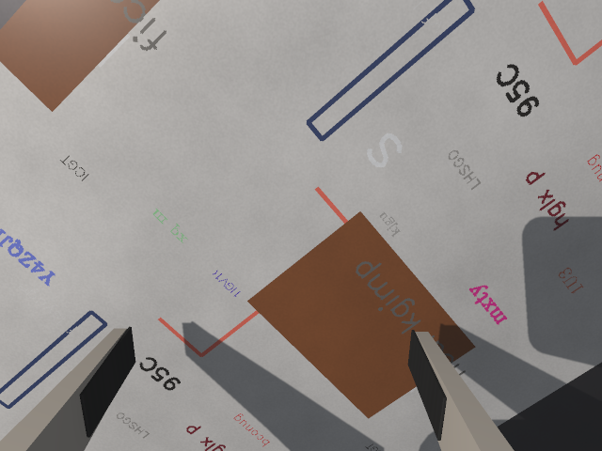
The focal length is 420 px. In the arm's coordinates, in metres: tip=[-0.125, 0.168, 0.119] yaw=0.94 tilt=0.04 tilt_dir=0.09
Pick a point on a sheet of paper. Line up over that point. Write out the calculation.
Sheet of paper: pixel (298, 211)
Spot straight below the gripper: (274, 307)
Error right in the picture ≈ 0.008 m
Error up in the picture ≈ 0.034 m
Picture right, in the arm's axes = (cos(yaw), sin(yaw)) = (cos(0.94), sin(0.94)) = (0.590, 0.808)
Picture up, in the arm's axes = (-sin(yaw), cos(yaw)) = (-0.808, 0.590)
Move = error right × picture right + error up × picture up = 0.008 × (0.590, 0.808) + 0.034 × (-0.808, 0.590) = (-0.023, 0.027) m
New position = tip + move = (-0.125, 0.168) + (-0.023, 0.027) = (-0.148, 0.195) m
Distance to move = √((-0.023)² + 0.027²) = 0.035 m
Lined up already (within 0.02 m)? 0.035 ≥ 0.02, so no
